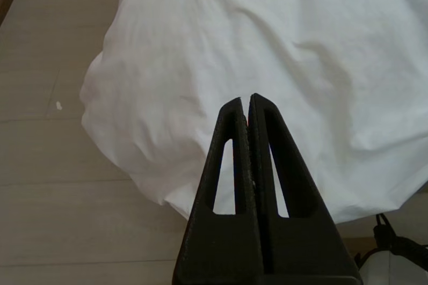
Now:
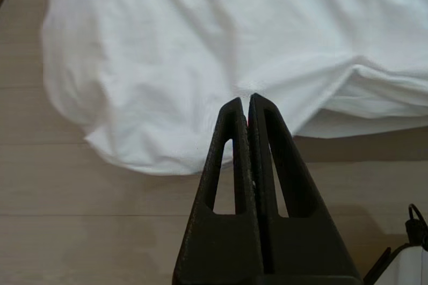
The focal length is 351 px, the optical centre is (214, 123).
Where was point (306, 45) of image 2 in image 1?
[419, 101]
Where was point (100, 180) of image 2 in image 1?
[123, 221]
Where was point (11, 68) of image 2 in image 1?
[13, 98]
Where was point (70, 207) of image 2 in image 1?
[93, 253]
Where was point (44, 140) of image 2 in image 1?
[57, 178]
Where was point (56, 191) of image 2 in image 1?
[75, 235]
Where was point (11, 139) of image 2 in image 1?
[19, 177]
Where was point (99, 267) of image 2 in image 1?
out of view
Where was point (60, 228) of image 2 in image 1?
[84, 278]
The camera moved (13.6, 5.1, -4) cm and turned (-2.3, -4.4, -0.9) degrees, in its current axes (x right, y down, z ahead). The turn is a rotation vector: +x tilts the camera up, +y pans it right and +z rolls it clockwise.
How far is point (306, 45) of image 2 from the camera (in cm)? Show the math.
Match in image 1: (419, 101)
Lens distortion: small
With the camera's turn undone = (419, 101) rotated by (2.3, 4.4, 0.9) degrees = (458, 89)
Disparity in x = 458 - 306 = 152 px
Pixels from centre = 458 - 214 = 244 px
Depth = (focal length · move right - pixels from centre · move ahead) / disparity = (351 · 13.6 - 244 · (-4)) / 152 = (4773.6 - (-976)) / 152 = 5749.6 / 152 = 37.8 cm
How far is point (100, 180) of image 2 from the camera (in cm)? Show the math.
Match in image 1: (123, 221)
Lens distortion: small
With the camera's turn undone = (123, 221) rotated by (2.3, 4.4, 0.9) degrees = (151, 203)
Disparity in x = 151 - 100 = 51 px
Pixels from centre = 151 - 214 = -63 px
Depth = (focal length · move right - pixels from centre · move ahead) / disparity = (351 · 13.6 - (-63) · (-4)) / 51 = (4773.6 - 252) / 51 = 4521.6 / 51 = 88.7 cm
